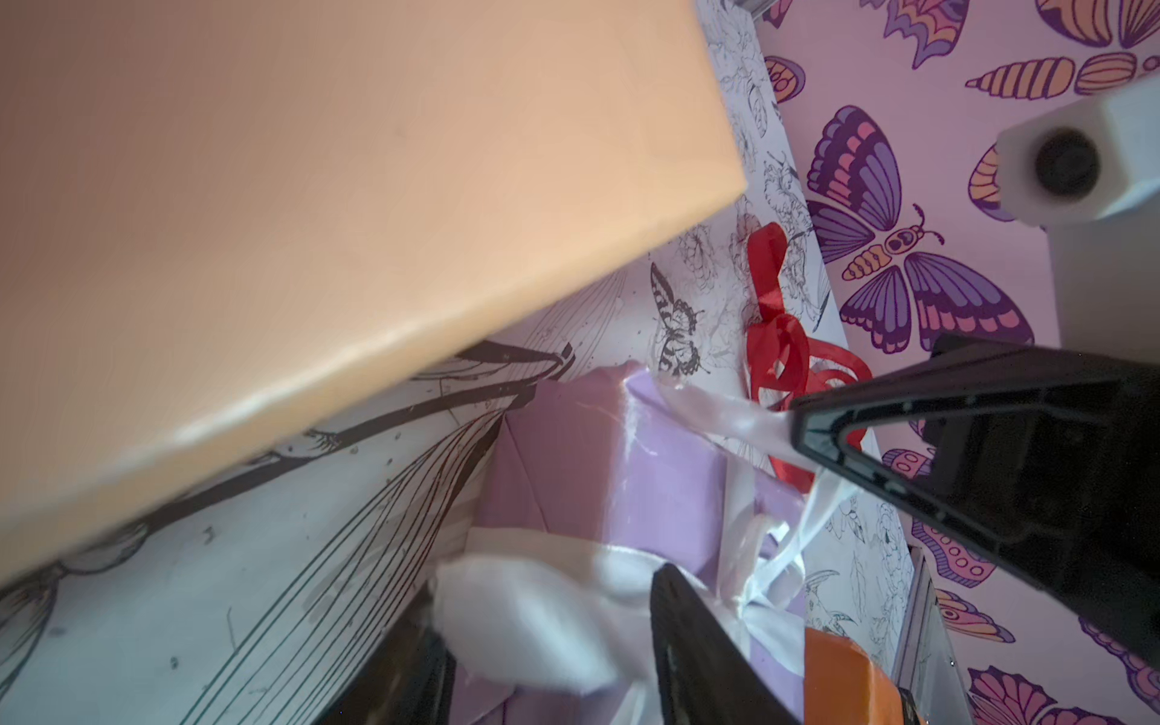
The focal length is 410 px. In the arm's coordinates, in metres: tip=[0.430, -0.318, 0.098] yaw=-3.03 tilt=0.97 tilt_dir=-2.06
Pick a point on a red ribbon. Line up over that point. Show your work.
Red ribbon: pixel (779, 345)
Where the gripper would land: (425, 545)
Error right in the picture: about 0.291 m
Error up in the picture: about 0.126 m
Picture right, in the arm's axes = (cos(yaw), sin(yaw)) = (cos(-3.03), sin(-3.03)) = (-0.994, -0.111)
Picture up, in the arm's axes = (-sin(yaw), cos(yaw)) = (0.111, -0.994)
Move = error right * picture right + error up * picture up = 0.291 * (-0.994, -0.111) + 0.126 * (0.111, -0.994) = (-0.275, -0.158) m
Target = tip + move = (0.430, -0.318) + (-0.275, -0.158) = (0.155, -0.476) m
Length of the move = sqrt((-0.275)^2 + (-0.158)^2) = 0.317 m
Lined up already (within 0.02 m)? 0.317 >= 0.02, so no
